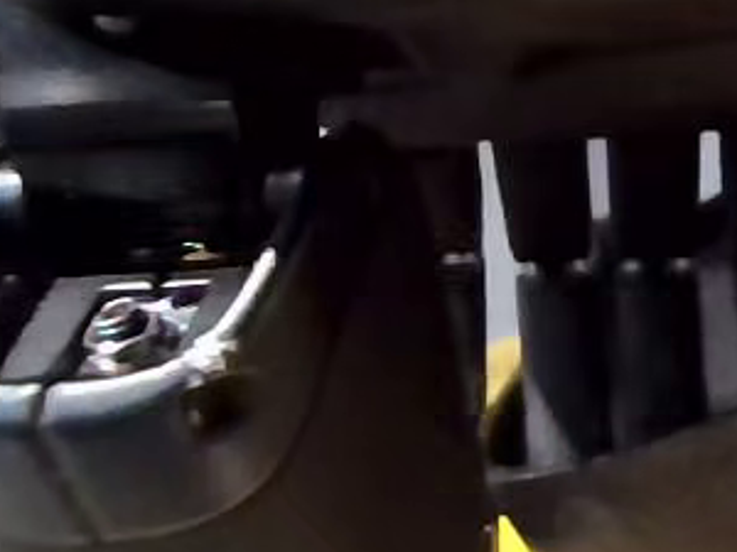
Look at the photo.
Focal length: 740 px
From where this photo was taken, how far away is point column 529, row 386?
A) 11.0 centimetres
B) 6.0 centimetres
A
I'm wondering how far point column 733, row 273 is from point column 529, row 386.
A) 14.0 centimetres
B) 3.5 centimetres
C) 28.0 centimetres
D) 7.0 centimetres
B
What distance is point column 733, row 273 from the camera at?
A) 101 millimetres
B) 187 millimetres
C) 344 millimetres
A
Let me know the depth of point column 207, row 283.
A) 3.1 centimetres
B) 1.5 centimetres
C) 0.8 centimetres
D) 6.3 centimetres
D
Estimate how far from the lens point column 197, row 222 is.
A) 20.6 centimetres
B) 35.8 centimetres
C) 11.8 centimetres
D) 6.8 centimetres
D
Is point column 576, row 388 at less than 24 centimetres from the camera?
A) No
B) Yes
B
